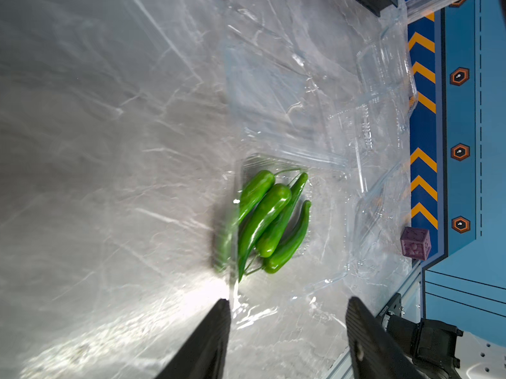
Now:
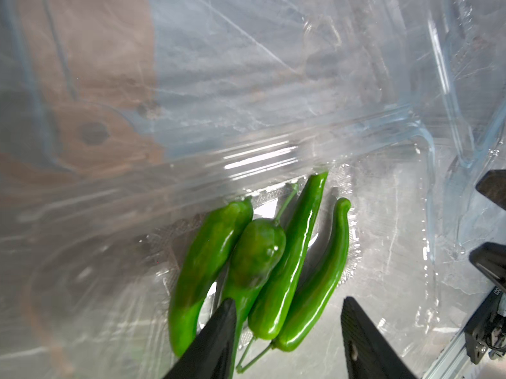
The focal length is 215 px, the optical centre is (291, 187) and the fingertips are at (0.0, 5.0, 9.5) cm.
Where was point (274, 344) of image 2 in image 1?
[265, 264]
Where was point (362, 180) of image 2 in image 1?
[316, 198]
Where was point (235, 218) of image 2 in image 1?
[270, 180]
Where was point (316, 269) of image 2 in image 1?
[289, 234]
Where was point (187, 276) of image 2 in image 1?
[244, 198]
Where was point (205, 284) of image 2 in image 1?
[249, 206]
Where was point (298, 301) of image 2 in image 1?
[280, 247]
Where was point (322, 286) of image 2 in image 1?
[291, 246]
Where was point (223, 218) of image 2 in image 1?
[266, 178]
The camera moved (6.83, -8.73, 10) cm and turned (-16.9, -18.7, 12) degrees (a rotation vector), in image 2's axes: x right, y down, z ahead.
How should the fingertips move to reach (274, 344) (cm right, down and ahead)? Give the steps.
Same point in image 1: (265, 264)
Lens distortion: small
Without the rotation = (265, 264) rotated by (16.9, 18.7, -12) degrees = (345, 195)
Parallax in y = 195 - 344 = -149 px
Pixels from centre = 195 - 187 = 8 px
Depth = (focal length * move down - pixels from centre * move ahead) / parallax = (215 * (-8.73) - 8 * 10) / (-149) = (-1876.95 - 80) / (-149) = -1956.95 / (-149) = 13.1 cm
Right of the camera ≈ -1.0 cm
Down from the camera ≈ 8.9 cm
Offset = (right, down, depth) - fingertips = (-1.0, 8.9, 13.1) - (0.0, 5.0, 9.5) = (-1.0, 3.9, 3.6) cm
Between the fingers? no
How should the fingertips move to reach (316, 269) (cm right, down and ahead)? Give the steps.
Same point in image 1: (289, 234)
Lens distortion: small
Without the rotation = (289, 234) rotated by (16.9, 18.7, -12) degrees = (364, 162)
Parallax in y = 162 - 269 = -107 px
Pixels from centre = 162 - 187 = -25 px
Depth = (focal length * move down - pixels from centre * move ahead) / parallax = (215 * (-8.73) - (-25) * 10) / (-107) = (-1876.95 - (-250)) / (-107) = -1626.95 / (-107) = 15.2 cm
Right of the camera ≈ 1.8 cm
Down from the camera ≈ 5.4 cm
Offset = (right, down, depth) - fingertips = (1.8, 5.4, 15.2) - (0.0, 5.0, 9.5) = (1.8, 0.4, 5.7) cm
Between the fingers? no
